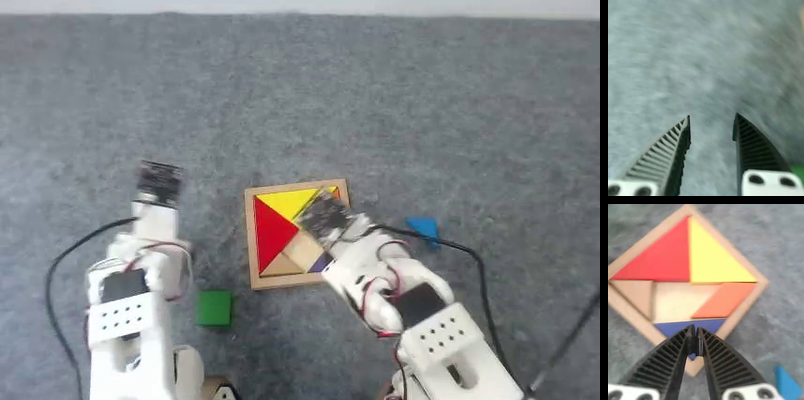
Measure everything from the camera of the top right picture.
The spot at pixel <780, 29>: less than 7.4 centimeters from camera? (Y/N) N
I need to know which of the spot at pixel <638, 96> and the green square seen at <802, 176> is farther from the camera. The spot at pixel <638, 96> sits farther back.
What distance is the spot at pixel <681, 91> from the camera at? About 16.3 centimeters from the camera.
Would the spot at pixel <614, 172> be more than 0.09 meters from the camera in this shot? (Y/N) Y
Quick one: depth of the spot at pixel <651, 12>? Somewhere near 17.5 centimeters.
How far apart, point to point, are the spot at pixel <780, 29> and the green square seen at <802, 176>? roughly 11.4 centimeters
